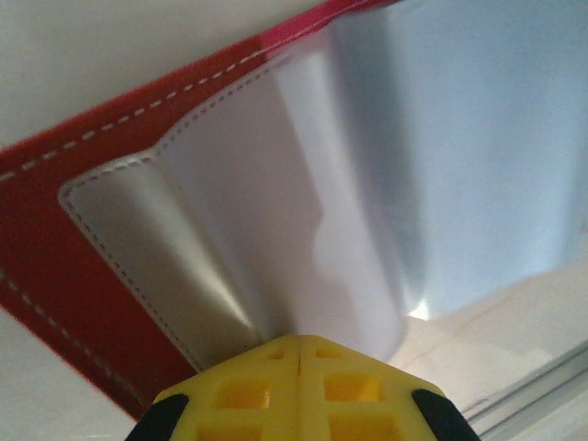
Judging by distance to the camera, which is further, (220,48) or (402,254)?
(402,254)

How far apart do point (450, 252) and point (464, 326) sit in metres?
0.06

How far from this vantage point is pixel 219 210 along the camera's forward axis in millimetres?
83

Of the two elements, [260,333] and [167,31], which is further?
[260,333]

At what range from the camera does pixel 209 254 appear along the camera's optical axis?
0.09 meters

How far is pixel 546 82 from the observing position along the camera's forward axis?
0.328 ft

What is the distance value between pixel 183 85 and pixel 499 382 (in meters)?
0.23

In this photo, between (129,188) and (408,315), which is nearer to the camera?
(129,188)

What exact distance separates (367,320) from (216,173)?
0.239 feet

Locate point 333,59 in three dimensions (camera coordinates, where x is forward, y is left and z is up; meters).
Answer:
(0.079, -0.008, 0.035)

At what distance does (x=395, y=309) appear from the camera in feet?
0.43

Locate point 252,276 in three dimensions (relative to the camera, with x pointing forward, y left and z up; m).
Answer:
(0.094, 0.011, -0.015)

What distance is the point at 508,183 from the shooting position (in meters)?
0.12

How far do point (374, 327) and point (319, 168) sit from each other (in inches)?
2.57

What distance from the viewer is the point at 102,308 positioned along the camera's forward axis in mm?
87

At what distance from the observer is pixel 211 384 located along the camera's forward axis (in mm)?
67

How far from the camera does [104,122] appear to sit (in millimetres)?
67
